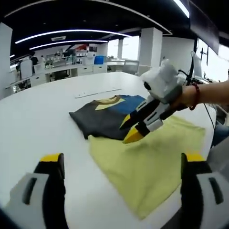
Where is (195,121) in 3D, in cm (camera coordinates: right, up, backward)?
(35.8, -3.4, -33.8)

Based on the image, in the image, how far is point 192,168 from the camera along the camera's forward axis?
0.193ft

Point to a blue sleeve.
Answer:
[129,102]

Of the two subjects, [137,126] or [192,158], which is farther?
[137,126]

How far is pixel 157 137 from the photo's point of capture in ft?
0.88

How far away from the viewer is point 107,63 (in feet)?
9.54

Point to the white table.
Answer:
[12, 124]

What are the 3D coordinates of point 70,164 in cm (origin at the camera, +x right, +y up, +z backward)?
(-10.1, -11.4, -19.2)

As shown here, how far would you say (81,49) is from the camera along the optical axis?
18.333 ft

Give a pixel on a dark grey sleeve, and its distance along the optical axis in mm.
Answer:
[100, 121], 322 mm

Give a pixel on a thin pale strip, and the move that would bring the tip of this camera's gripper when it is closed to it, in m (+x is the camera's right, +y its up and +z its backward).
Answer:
(95,93), offset (-0.111, 0.167, -0.430)

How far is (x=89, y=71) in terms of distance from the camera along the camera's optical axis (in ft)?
7.46

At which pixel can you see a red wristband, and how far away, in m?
(197, 94), 0.169 m

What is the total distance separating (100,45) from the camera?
6.13 m

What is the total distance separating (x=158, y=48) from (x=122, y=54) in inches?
106.93

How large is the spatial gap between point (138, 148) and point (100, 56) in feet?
9.01

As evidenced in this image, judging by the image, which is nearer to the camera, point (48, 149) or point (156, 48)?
point (48, 149)

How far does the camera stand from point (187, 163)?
69 mm

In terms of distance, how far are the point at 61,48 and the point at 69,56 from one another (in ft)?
3.75

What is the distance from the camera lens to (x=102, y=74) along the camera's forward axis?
104.3cm

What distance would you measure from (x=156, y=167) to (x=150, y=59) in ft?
14.80

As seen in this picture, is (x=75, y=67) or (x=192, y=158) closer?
(x=192, y=158)
